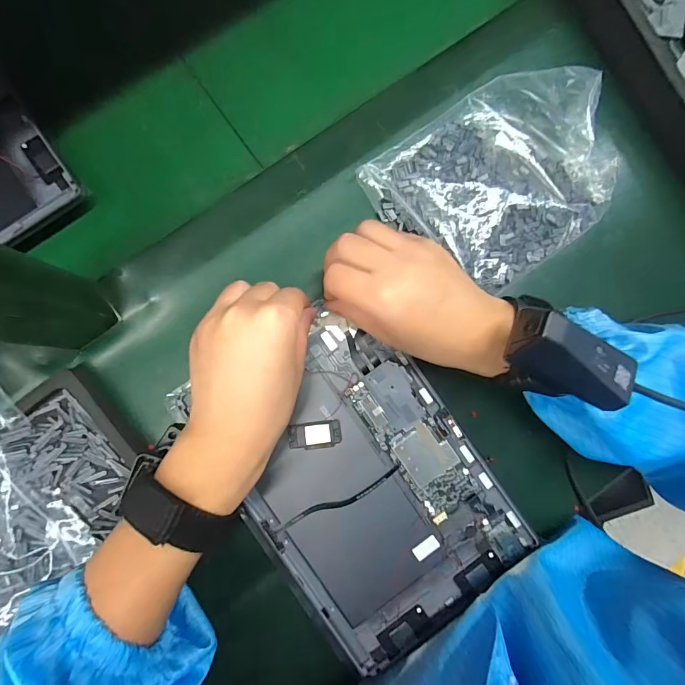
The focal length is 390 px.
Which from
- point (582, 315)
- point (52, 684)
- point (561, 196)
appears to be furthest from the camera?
point (561, 196)

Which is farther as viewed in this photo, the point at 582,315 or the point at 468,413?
the point at 468,413

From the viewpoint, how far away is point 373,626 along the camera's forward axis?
11.54 inches

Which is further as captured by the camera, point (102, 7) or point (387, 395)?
point (102, 7)

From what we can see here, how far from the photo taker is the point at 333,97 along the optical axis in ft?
1.212

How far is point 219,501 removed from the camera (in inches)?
8.07

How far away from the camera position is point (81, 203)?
313mm

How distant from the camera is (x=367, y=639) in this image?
29.1cm

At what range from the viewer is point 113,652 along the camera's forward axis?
17.9 cm

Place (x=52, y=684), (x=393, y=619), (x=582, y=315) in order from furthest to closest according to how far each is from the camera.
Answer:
(x=393, y=619) > (x=582, y=315) > (x=52, y=684)

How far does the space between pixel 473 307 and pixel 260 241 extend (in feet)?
0.603

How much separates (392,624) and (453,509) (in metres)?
0.096

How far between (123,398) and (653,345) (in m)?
0.376

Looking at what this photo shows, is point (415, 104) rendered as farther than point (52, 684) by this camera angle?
Yes

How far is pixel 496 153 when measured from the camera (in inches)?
13.10

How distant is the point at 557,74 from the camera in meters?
0.324

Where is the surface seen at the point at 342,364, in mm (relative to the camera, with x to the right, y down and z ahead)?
(0, 17, 302)

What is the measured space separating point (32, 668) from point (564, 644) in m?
0.256

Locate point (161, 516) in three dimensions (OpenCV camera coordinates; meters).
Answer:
(-0.090, 0.087, 0.194)

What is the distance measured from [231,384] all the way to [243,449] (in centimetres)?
3.7

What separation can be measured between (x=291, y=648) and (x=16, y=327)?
12.41 inches

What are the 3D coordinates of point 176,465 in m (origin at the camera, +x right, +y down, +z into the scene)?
(-0.091, 0.068, 0.215)

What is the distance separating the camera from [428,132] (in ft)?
1.101
